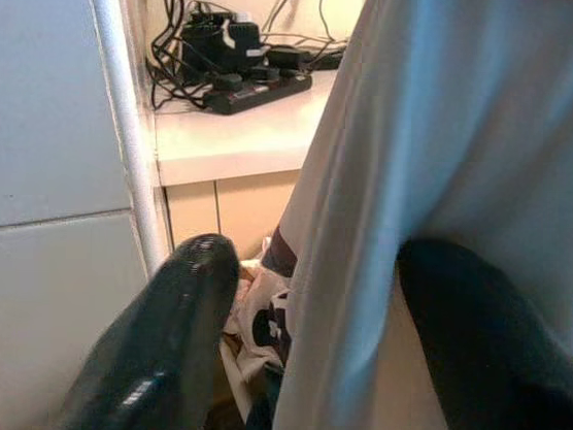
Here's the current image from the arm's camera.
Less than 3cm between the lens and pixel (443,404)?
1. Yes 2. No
2. No
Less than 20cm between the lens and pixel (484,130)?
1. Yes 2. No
1. Yes
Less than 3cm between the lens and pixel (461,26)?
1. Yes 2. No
2. No
